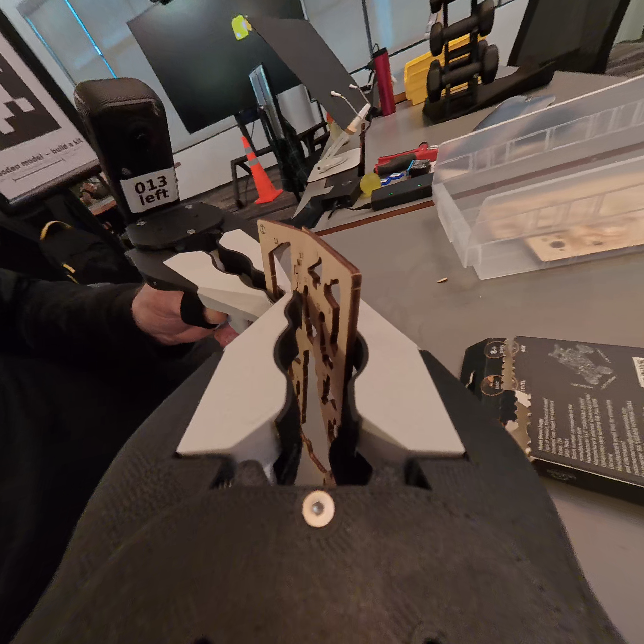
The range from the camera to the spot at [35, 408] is 22.6 cm.
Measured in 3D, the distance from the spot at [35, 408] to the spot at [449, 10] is 525.7 cm.
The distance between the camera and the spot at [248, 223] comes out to 22.5 cm.
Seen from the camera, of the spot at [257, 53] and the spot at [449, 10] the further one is the spot at [449, 10].
